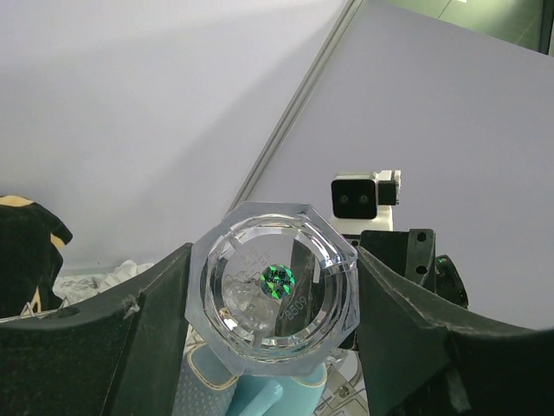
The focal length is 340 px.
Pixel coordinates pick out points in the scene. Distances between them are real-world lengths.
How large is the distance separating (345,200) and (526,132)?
0.565 meters

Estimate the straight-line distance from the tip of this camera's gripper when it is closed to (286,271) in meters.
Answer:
0.028

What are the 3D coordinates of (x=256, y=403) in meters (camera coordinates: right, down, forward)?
(-0.019, 0.154, 0.270)

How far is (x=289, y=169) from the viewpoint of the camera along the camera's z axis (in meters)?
1.005

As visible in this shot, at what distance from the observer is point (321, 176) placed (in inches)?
36.91

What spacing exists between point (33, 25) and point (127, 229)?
0.498 m

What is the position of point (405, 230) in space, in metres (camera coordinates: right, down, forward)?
(0.298, 0.040, 0.793)

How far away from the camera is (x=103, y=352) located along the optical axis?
67 mm

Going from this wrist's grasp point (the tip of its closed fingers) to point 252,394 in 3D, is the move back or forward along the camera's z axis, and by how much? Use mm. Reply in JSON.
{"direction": "forward", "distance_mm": 134}

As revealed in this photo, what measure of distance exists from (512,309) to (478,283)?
0.075 metres

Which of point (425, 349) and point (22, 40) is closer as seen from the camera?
point (425, 349)

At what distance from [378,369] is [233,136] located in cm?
88.5

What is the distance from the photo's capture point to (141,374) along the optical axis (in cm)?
8.5

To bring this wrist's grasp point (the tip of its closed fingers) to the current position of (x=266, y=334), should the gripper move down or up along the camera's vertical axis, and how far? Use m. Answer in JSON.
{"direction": "down", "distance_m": 0.023}

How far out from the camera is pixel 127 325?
0.252 feet

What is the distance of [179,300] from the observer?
0.116 meters

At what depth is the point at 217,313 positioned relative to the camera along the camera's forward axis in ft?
0.385

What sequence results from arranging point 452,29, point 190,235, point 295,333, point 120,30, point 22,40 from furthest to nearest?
point 190,235 > point 452,29 > point 120,30 > point 22,40 > point 295,333

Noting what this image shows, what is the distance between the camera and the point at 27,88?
559 millimetres

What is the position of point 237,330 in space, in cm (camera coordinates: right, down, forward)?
(-1.4, 4.0, 11.6)

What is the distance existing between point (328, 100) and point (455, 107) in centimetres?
32.9

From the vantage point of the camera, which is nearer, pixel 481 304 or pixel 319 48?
pixel 481 304

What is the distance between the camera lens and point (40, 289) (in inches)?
20.29

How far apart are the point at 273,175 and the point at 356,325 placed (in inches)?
36.81

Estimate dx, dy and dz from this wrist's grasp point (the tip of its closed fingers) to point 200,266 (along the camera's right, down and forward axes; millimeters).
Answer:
(-25, 1, -27)

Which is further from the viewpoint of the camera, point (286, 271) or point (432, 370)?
point (286, 271)

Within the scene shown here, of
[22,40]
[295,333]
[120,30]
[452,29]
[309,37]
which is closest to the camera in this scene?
[295,333]
